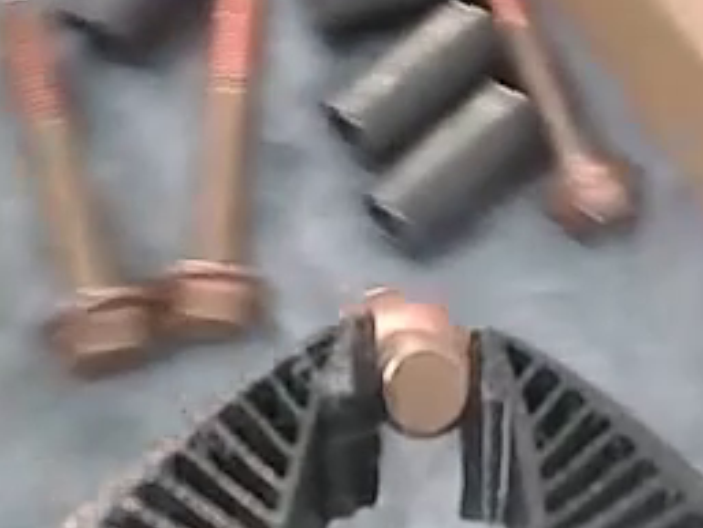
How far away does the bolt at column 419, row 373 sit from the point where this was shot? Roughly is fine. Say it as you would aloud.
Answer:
thirteen centimetres
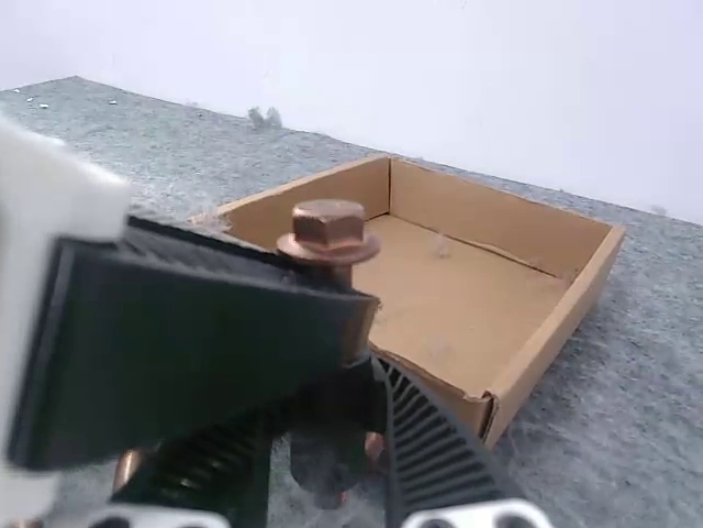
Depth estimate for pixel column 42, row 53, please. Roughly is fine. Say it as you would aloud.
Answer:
seventy-one centimetres
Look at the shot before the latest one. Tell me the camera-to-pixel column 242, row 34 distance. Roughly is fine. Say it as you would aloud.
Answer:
twenty-four centimetres
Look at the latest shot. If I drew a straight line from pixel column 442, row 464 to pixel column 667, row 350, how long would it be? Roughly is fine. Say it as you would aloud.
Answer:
twenty-two centimetres
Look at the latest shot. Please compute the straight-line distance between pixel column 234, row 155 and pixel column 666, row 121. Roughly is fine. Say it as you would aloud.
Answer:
thirty-six centimetres
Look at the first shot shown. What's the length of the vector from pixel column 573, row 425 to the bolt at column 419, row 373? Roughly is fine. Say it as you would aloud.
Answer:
two centimetres
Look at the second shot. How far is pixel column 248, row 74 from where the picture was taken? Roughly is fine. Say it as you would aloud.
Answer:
fifty-four centimetres
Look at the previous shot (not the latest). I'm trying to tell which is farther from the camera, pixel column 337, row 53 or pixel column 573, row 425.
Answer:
pixel column 337, row 53
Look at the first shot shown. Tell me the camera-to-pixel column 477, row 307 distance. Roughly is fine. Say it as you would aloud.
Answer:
twenty-four centimetres
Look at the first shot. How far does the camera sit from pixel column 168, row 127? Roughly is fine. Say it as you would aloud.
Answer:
twenty-four centimetres
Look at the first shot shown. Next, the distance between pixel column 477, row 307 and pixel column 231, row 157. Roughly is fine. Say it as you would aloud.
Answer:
five centimetres
